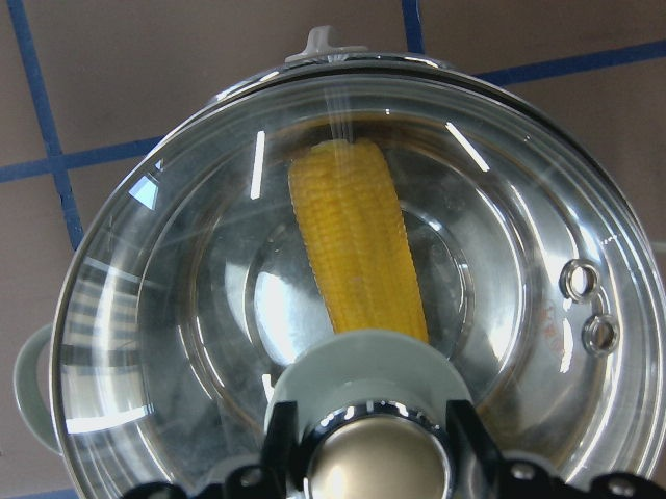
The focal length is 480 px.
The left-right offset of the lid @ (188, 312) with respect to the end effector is 8.6 cm left.
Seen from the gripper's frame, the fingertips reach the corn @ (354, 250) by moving 0.3 cm left, 5.2 cm up and 7.3 cm forward.
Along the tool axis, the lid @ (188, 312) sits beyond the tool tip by 8.6 cm.
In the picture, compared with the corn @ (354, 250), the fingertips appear lower.
